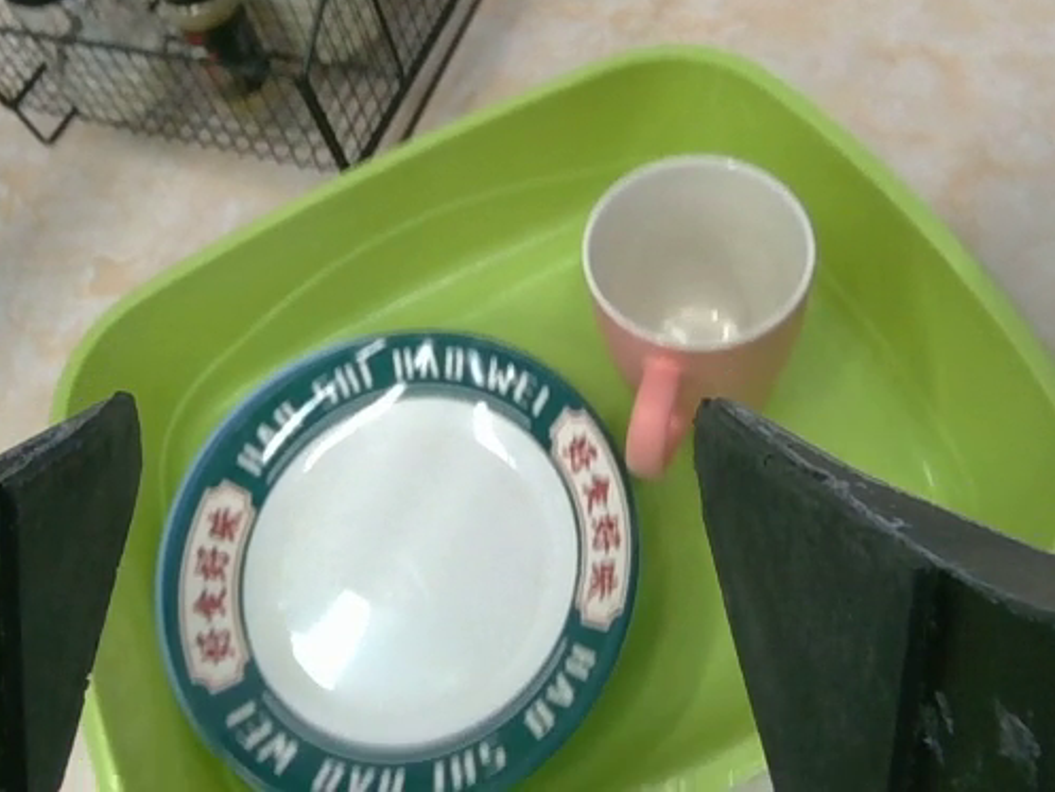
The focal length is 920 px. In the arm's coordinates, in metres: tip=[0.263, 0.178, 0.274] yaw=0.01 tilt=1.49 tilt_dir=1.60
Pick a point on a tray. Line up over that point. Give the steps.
Tray: at (429, 245)
Spot straight below the gripper: (563, 697)
Offset right in the picture ≈ -0.049 m
Offset up in the picture ≈ 0.213 m
Picture right, in the arm's axes = (cos(yaw), sin(yaw)) = (cos(0.01), sin(0.01)) = (1.000, 0.010)
Picture up, in the arm's axes = (-sin(yaw), cos(yaw)) = (-0.010, 1.000)
Move = offset right * picture right + offset up * picture up = -0.049 * (1.000, 0.010) + 0.213 * (-0.010, 1.000) = (-0.051, 0.213) m
New position = tip + move = (0.263, 0.178) + (-0.051, 0.213) = (0.212, 0.391) m
Distance to move = sqrt((-0.051)^2 + 0.213^2) = 0.219 m
Already lined up (within 0.02 m)? 0.219 >= 0.02, so no
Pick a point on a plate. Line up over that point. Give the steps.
Plate: at (398, 557)
Spot straight below the gripper: (563, 697)
Offset right in the picture ≈ -0.067 m
Offset up in the picture ≈ 0.063 m
Picture right, in the arm's axes = (cos(yaw), sin(yaw)) = (cos(0.01), sin(0.01)) = (1.000, 0.010)
Picture up, in the arm's axes = (-sin(yaw), cos(yaw)) = (-0.010, 1.000)
Move = offset right * picture right + offset up * picture up = -0.067 * (1.000, 0.010) + 0.063 * (-0.010, 1.000) = (-0.068, 0.062) m
New position = tip + move = (0.263, 0.178) + (-0.068, 0.062) = (0.195, 0.240) m
Distance to move = sqrt((-0.068)^2 + 0.062^2) = 0.092 m
Already lined up (within 0.02 m)? 0.092 >= 0.02, so no
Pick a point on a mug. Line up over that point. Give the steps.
Mug: at (699, 234)
Spot straight below the gripper: (563, 697)
Offset right in the picture ≈ 0.074 m
Offset up in the picture ≈ 0.162 m
Picture right, in the arm's axes = (cos(yaw), sin(yaw)) = (cos(0.01), sin(0.01)) = (1.000, 0.010)
Picture up, in the arm's axes = (-sin(yaw), cos(yaw)) = (-0.010, 1.000)
Move = offset right * picture right + offset up * picture up = 0.074 * (1.000, 0.010) + 0.162 * (-0.010, 1.000) = (0.072, 0.163) m
New position = tip + move = (0.263, 0.178) + (0.072, 0.163) = (0.335, 0.341) m
Distance to move = sqrt(0.072^2 + 0.163^2) = 0.178 m
Already lined up (within 0.02 m)? 0.178 >= 0.02, so no
